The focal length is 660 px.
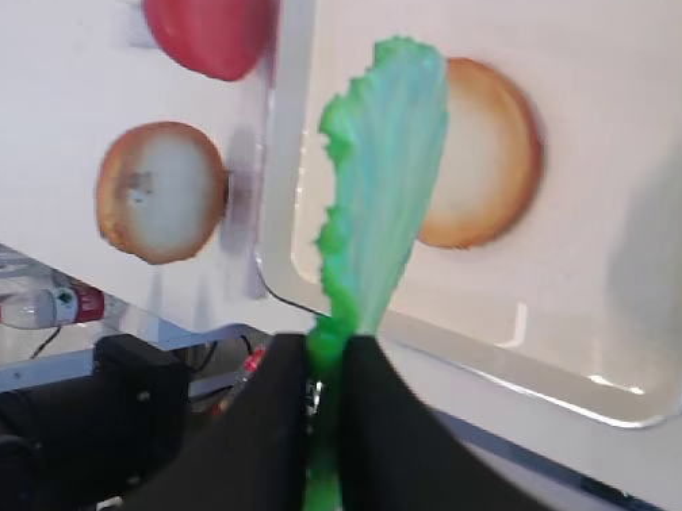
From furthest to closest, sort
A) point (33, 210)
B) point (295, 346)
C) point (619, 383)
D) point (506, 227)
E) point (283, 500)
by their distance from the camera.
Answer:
point (33, 210) → point (506, 227) → point (619, 383) → point (295, 346) → point (283, 500)

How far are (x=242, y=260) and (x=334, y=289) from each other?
365 millimetres

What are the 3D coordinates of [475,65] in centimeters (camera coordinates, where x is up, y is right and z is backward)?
(9.8, 6.9, -34.0)

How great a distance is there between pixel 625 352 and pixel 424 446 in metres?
0.27

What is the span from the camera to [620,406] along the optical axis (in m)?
0.31

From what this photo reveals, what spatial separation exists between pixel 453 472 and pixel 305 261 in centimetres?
36.5

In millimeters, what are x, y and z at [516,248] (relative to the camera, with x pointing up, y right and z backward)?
(4, 91, -346)

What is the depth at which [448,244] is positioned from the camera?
1.150ft

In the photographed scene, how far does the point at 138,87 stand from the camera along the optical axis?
20.89 inches

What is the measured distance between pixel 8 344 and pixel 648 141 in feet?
8.52

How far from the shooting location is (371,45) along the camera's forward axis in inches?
15.55

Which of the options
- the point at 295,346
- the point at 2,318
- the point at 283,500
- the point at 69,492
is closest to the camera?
the point at 283,500

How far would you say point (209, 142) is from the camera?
448mm

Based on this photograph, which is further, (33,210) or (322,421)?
(33,210)

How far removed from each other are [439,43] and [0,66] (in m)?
0.50

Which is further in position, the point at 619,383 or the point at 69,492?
the point at 69,492

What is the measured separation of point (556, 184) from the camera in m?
0.33

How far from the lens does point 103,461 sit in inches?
19.77

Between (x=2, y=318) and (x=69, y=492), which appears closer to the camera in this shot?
(x=69, y=492)

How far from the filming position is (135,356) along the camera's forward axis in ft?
1.74

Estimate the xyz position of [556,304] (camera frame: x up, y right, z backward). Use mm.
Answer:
(-25, 108, -335)

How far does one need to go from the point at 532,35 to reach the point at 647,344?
6.31 inches

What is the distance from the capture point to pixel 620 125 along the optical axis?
12.29 inches
